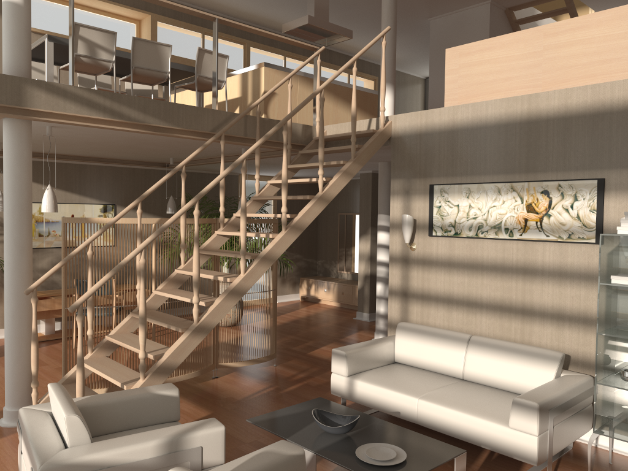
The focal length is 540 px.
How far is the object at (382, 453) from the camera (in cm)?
314.7
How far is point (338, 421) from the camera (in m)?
3.43
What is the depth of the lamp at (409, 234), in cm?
522.9
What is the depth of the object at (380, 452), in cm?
314.7
